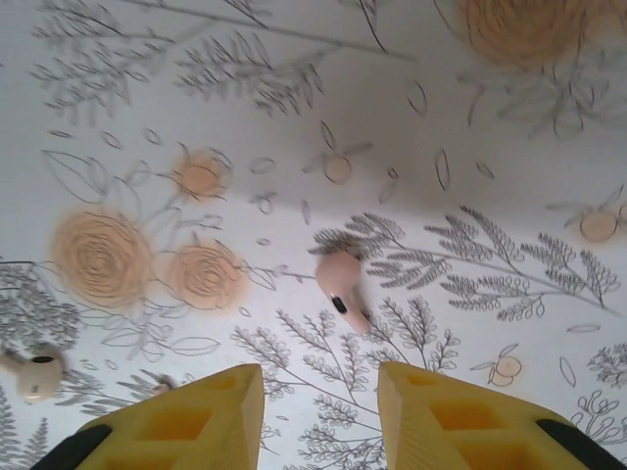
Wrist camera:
Relative to the paler earbud near (34, 376), is the pink earbud near (342, 286) on the left or the right in the image?
(A) right (B) left
-> A
To get the paler earbud near (34, 376) onto the pink earbud near (342, 286), is the required image direction down or up?
(A) up (B) down
-> A
